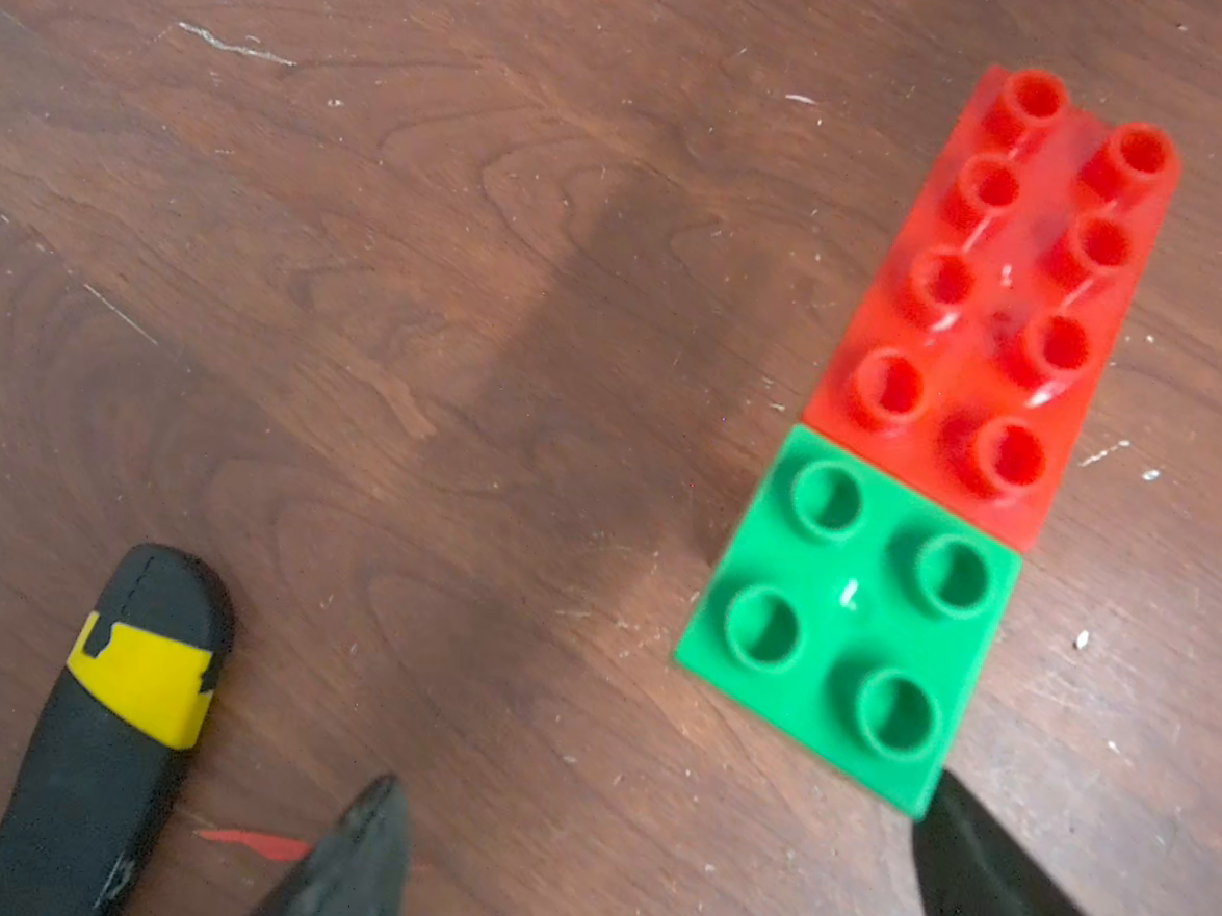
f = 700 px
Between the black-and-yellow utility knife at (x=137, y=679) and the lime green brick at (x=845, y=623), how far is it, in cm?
The distance is about 20.0 cm.

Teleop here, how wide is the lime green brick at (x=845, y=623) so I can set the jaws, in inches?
I'd estimate 1.2 in.

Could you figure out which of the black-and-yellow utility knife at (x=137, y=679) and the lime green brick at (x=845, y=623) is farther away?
Probably the black-and-yellow utility knife.

